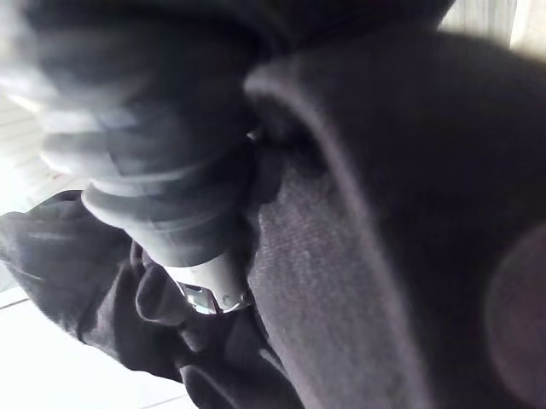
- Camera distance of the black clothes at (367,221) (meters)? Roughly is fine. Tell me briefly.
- The range from the camera to the black clothes at (367,221) is 0.06 meters.
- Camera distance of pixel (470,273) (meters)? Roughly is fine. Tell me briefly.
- The range from the camera to pixel (470,273) is 0.06 meters.
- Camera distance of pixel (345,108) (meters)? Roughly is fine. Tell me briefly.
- The range from the camera to pixel (345,108) is 0.05 meters.
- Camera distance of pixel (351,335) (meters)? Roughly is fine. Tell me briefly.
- The range from the camera to pixel (351,335) is 0.07 meters.
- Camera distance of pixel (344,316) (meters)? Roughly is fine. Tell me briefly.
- The range from the camera to pixel (344,316) is 0.07 meters.
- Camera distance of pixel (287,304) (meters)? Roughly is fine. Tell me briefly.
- The range from the camera to pixel (287,304) is 0.07 meters.
